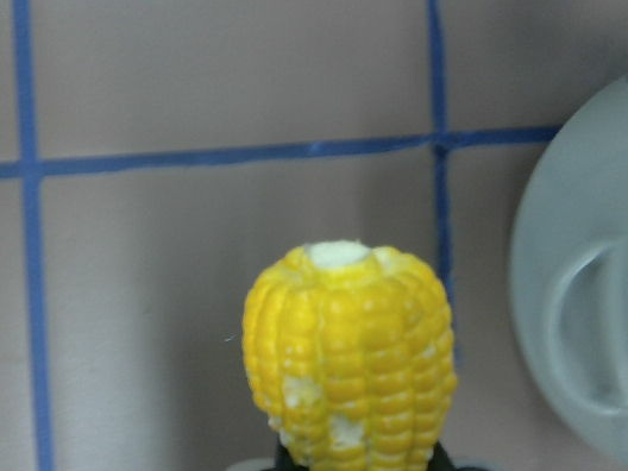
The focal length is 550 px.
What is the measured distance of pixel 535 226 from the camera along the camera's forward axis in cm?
30.3

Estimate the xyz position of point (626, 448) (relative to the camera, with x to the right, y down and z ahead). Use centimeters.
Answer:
(14.5, 10.0, 25.7)

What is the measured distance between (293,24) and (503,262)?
198 mm

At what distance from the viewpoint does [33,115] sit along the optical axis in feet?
1.05

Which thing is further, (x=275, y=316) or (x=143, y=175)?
(x=143, y=175)

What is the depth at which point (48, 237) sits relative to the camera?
320mm

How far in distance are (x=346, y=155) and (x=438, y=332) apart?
9.05 inches

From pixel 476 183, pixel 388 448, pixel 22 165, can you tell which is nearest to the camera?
pixel 388 448

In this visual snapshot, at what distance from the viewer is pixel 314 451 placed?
11.6 cm

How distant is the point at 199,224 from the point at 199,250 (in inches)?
0.62

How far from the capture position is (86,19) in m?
0.32

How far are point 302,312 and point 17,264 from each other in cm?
26.4

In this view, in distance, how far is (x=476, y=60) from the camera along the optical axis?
1.145 ft

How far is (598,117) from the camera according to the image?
28.7cm

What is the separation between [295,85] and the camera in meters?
0.34

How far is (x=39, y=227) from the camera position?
31.9 centimetres

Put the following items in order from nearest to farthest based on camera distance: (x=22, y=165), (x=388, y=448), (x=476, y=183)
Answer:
1. (x=388, y=448)
2. (x=22, y=165)
3. (x=476, y=183)

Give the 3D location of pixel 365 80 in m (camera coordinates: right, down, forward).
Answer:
(0.032, -0.096, 0.341)

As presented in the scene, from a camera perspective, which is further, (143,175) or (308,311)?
(143,175)

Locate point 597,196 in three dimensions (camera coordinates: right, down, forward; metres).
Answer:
(0.130, -0.018, 0.255)

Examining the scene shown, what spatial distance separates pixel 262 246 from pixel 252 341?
20.9 cm

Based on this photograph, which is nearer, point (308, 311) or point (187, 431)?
point (308, 311)

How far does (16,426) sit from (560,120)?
381 mm
